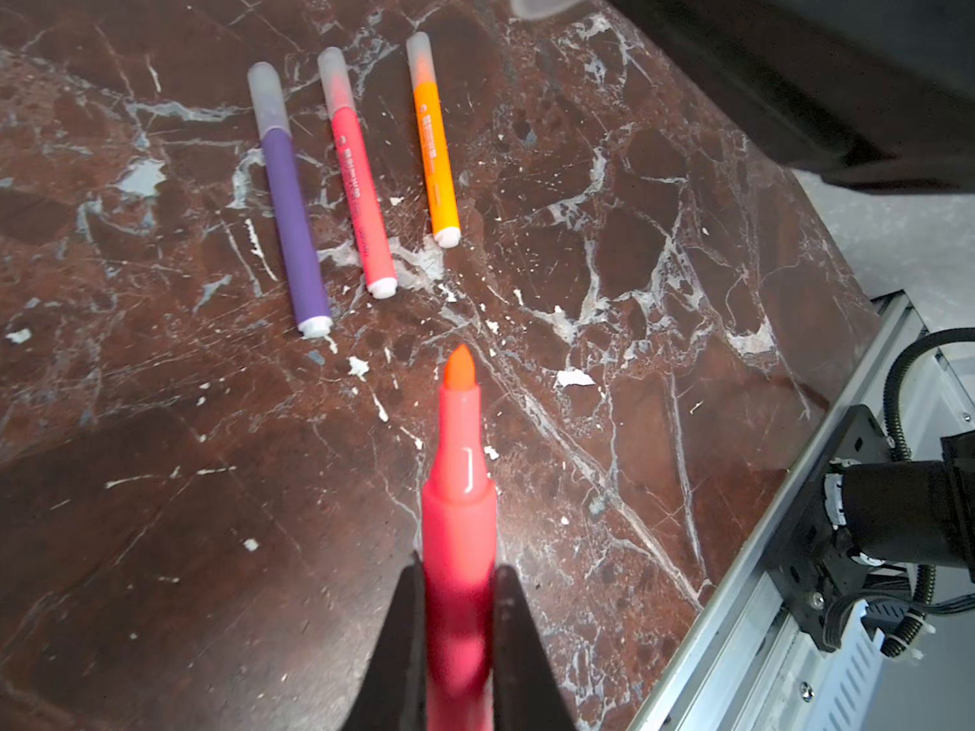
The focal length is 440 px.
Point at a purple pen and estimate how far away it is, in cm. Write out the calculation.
Location: (310, 300)
Edges: (257, 63), (318, 337)
Apparent size = √((318 − 257)² + (337 − 63)²) = 281 px
Real size ≈ 13.8 cm
Depth = focal length × real size ÷ apparent size = 440 × 13.8 ÷ 281 = 21.6 cm
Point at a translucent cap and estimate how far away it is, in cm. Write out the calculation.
Location: (262, 77)
Edges: (259, 63), (273, 128)
Apparent size = √((273 − 259)² + (128 − 63)²) = 66 px
Real size ≈ 3.5 cm
Depth = focal length × real size ÷ apparent size = 440 × 3.5 ÷ 66 = 23.3 cm
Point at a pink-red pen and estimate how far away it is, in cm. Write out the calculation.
Location: (353, 159)
Edges: (327, 48), (385, 297)
Apparent size = √((385 − 327)² + (297 − 48)²) = 256 px
Real size ≈ 13.8 cm
Depth = focal length × real size ÷ apparent size = 440 × 13.8 ÷ 256 = 23.7 cm
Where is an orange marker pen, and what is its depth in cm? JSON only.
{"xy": [445, 219], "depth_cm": 24.8}
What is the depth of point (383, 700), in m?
0.062
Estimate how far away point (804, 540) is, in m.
0.305
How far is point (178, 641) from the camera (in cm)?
16.2
